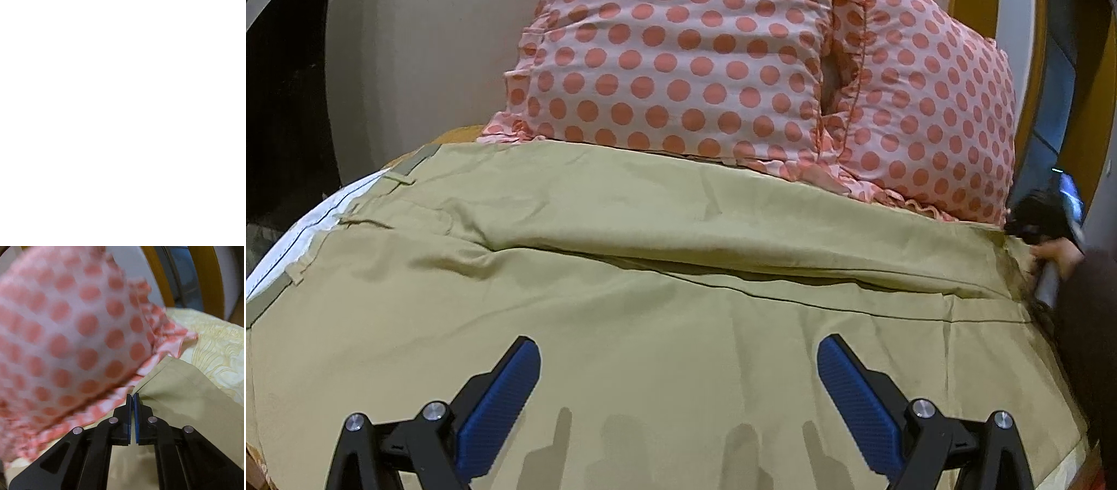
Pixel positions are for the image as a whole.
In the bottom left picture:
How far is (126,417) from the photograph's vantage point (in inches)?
3.39

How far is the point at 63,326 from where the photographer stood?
4.36 inches

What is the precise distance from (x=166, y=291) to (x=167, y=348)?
327mm

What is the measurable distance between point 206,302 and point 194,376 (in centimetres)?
113.6

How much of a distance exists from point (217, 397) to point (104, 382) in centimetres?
16.0

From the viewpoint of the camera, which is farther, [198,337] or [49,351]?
[198,337]

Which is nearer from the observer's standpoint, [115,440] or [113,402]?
[115,440]

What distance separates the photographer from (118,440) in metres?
0.07

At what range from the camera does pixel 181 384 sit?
0.13 m

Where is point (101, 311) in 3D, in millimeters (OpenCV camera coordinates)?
(-27, -68, 127)

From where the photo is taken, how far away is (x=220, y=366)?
0.390ft

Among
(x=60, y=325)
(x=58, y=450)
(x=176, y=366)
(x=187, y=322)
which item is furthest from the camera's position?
(x=187, y=322)

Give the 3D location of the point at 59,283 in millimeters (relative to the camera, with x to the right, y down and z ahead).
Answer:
(-75, -96, 91)

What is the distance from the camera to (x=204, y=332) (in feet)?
0.57

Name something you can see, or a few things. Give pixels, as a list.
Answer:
- bed [236, 358]

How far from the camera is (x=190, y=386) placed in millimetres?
124

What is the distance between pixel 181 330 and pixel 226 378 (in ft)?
0.42

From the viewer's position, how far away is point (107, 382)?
0.583 ft
